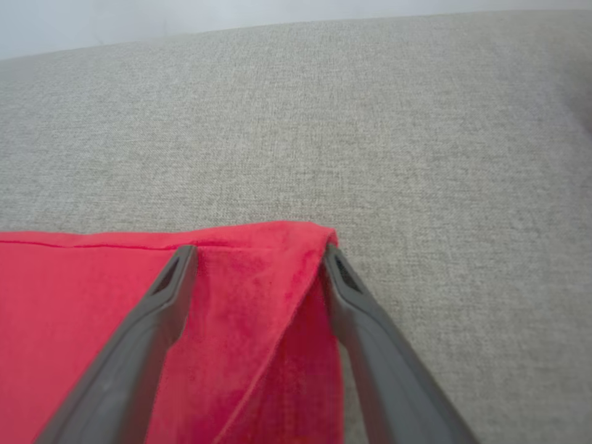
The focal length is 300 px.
[INFO] the spot at (138, 289) camera range: 106 millimetres
[INFO] the spot at (282, 253) camera depth: 109 millimetres
[INFO] estimated depth of the spot at (444, 261): 110 millimetres
[INFO] measured depth of the spot at (423, 36): 208 millimetres
[INFO] depth reading for the spot at (63, 320): 101 millimetres
[INFO] the spot at (507, 336) z distance from camera: 96 millimetres
[INFO] the spot at (56, 192) range from camera: 139 millimetres
